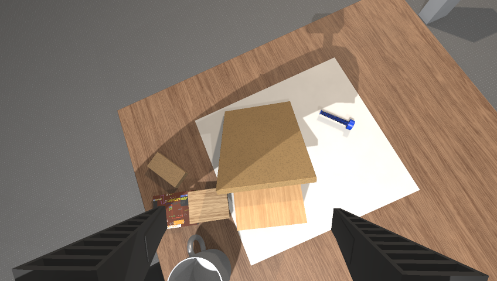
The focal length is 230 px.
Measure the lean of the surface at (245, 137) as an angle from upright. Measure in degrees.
~53 deg

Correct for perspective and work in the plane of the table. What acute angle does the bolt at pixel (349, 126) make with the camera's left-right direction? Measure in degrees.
~28 deg

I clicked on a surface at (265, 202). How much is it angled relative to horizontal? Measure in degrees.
~0 deg

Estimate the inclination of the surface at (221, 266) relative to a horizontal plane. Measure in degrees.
~87 deg

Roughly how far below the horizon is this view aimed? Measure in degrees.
~74 deg

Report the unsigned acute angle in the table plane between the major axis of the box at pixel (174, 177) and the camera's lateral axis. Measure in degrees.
~34 deg

